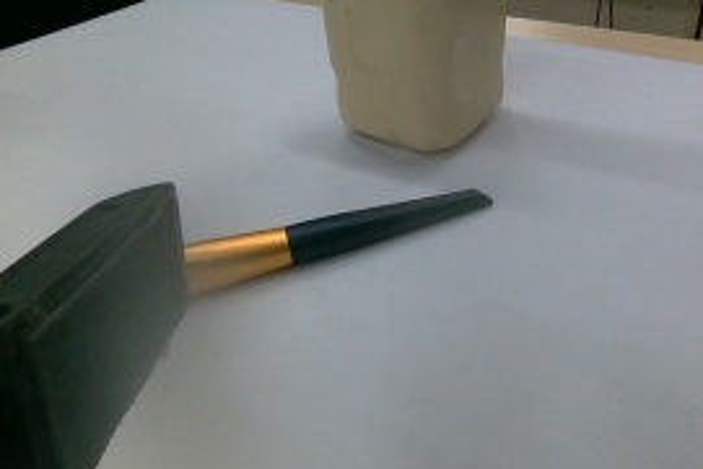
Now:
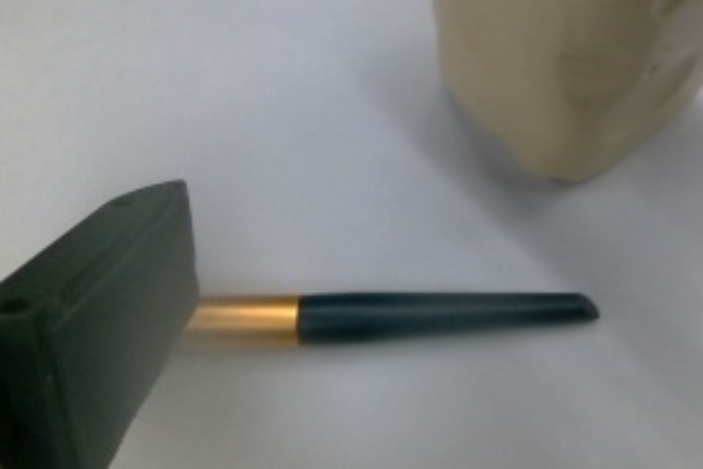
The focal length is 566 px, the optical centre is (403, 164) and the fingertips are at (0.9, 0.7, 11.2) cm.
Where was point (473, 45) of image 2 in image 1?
[363, 65]
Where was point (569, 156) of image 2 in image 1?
[439, 121]
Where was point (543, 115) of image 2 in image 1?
[414, 84]
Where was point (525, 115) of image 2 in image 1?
[404, 97]
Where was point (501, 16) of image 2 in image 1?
[376, 25]
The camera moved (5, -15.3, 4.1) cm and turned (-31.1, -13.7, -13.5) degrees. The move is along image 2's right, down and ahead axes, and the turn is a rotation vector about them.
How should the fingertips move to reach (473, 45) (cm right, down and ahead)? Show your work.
Same point in image 1: (363, 65)
Lens distortion: small
Corrected for the turn = (363, 65) rotated by (31.1, 13.7, 13.5) degrees = (589, -324)
Parallax in y = -324 - 45 = -369 px
Pixels from centre = -324 - 164 = -488 px
Depth = (focal length * move down - pixels from centre * move ahead) / parallax = (566 * (-15.3) - (-488) * 4.1) / (-369) = (-8659.8 - (-2000.8)) / (-369) = -6659 / (-369) = 18.0 cm
Right of the camera = (x - centre x) * depth / focal length = (473 - 403) * 18.0 / 566 = 2.2 cm
Down from the camera = (y - centre y) * depth / focal length = (45 - 164) * 18.0 / 566 = -3.8 cm
From the fingertips = (right, down, depth) - fingertips = (2.2, -3.8, 18.0) - (0.9, 0.7, 11.2) = (1.3, -4.5, 6.8) cm
Between the fingers? no
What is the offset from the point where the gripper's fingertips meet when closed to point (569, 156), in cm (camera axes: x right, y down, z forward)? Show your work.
Same point in image 1: (439, 121)
Lens distortion: small
Corrected for the turn = (439, 121) rotated by (31.1, 13.7, 13.5) degrees = (662, -217)
Parallax in y = -217 - 156 = -373 px
Pixels from centre = -217 - 164 = -381 px
Depth = (focal length * move down - pixels from centre * move ahead) / parallax = (566 * (-15.3) - (-381) * 4.1) / (-373) = (-8659.8 - (-1562.1)) / (-373) = -7097.7 / (-373) = 19.0 cm
Right of the camera = (x - centre x) * depth / focal length = (569 - 403) * 19.0 / 566 = 5.6 cm
Down from the camera = (y - centre y) * depth / focal length = (156 - 164) * 19.0 / 566 = -0.3 cm
From the fingertips = (right, down, depth) - fingertips = (5.6, -0.3, 19.0) - (0.9, 0.7, 11.2) = (4.7, -1.0, 7.8) cm
Between the fingers? no
